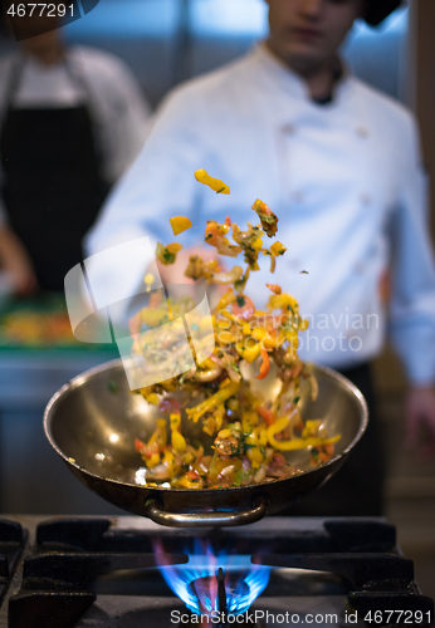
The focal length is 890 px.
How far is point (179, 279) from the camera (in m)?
0.95
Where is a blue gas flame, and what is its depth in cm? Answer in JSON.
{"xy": [209, 569], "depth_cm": 94.8}
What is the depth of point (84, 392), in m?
1.01
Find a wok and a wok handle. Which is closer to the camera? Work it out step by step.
Wok: pixel (127, 416), depth ~ 102.8 cm
Wok handle: pixel (206, 516), depth ~ 80.8 cm
Compare the depths: 80.8 < 102.8
Answer: wok handle
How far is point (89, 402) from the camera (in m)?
1.01
